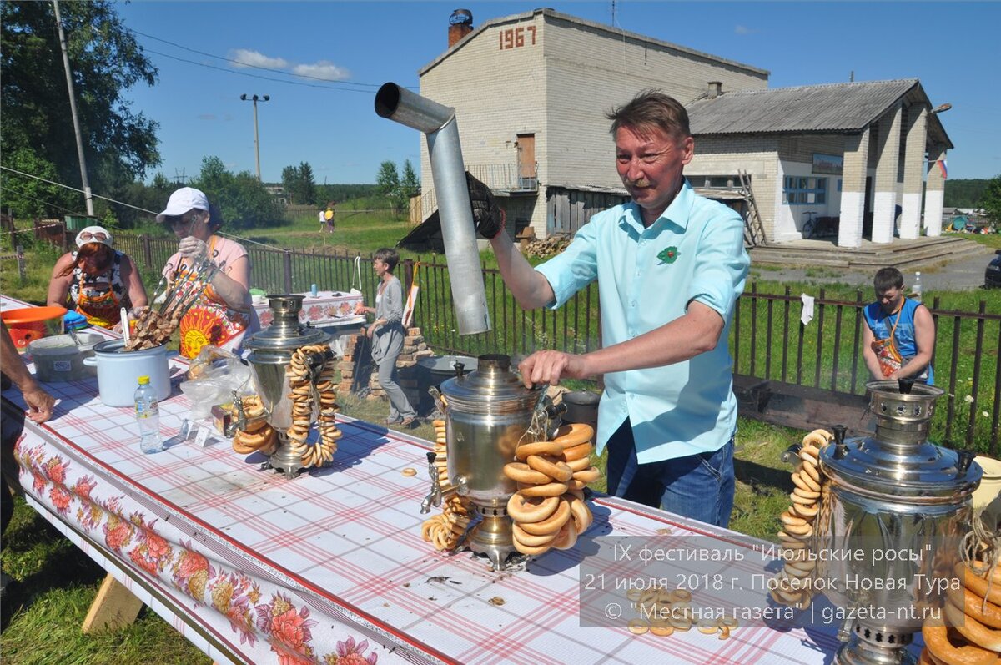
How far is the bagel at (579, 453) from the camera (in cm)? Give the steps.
Edges: (563, 456), (593, 448)
Real size ≈ 6.3 cm
Size in pixels = sqrt((593 - 563)^2 + (456 - 448)^2) = 31 px
Focal length ≈ 700 px
Depth = focal length * real size / size in pixels = 700 * 6.3 / 31 = 142.3 cm
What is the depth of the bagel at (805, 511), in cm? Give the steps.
Edges: (788, 510), (818, 511)
Real size ≈ 5.5 cm
Size in pixels = sqrt((818 - 788)^2 + (511 - 510)^2) = 30 px
Depth = focal length * real size / size in pixels = 700 * 5.5 / 30 = 128.3 cm
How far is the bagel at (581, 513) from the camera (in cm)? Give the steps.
Edges: (569, 495), (581, 534)
Real size ≈ 8.6 cm
Size in pixels = sqrt((581 - 569)^2 + (534 - 495)^2) = 41 px
Depth = focal length * real size / size in pixels = 700 * 8.6 / 41 = 146.8 cm
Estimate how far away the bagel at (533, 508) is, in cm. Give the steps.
Edges: (507, 506), (556, 510)
Real size ≈ 10.2 cm
Size in pixels = sqrt((556 - 507)^2 + (510 - 506)^2) = 49 px
Depth = focal length * real size / size in pixels = 700 * 10.2 / 49 = 145.7 cm
